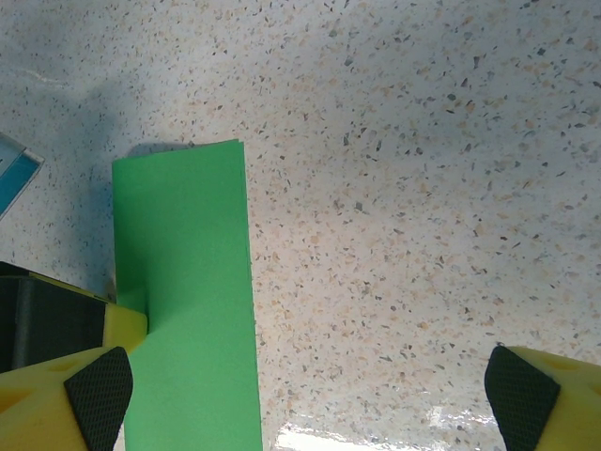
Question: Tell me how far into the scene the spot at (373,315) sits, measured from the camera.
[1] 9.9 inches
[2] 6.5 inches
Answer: [2]

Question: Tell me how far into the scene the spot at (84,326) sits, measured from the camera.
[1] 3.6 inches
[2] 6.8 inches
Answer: [2]

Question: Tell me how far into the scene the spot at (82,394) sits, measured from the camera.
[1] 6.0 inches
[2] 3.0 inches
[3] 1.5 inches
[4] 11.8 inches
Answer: [2]

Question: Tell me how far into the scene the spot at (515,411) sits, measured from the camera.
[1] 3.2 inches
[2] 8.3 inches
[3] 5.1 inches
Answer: [1]

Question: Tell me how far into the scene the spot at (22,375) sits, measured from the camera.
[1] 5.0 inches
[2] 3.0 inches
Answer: [2]

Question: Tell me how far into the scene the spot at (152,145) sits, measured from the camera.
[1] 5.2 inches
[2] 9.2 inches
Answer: [2]

